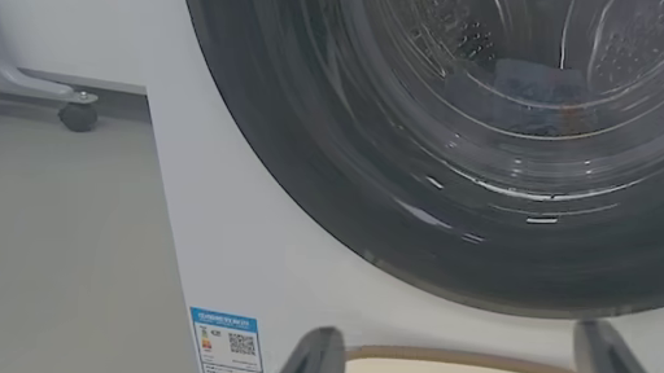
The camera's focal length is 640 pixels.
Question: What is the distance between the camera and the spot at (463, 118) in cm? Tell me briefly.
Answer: It's roughly 47.2 cm from the lens.

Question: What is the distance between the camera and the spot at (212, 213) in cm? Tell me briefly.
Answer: It's roughly 54.7 cm from the lens.

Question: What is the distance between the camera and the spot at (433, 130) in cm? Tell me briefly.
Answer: It's roughly 47.8 cm from the lens.

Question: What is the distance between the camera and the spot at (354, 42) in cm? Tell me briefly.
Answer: It's roughly 46.1 cm from the lens.

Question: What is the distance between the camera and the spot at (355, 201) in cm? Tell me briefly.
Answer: It's roughly 48.4 cm from the lens.

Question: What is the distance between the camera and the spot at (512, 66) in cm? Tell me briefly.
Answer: It's roughly 45.0 cm from the lens.

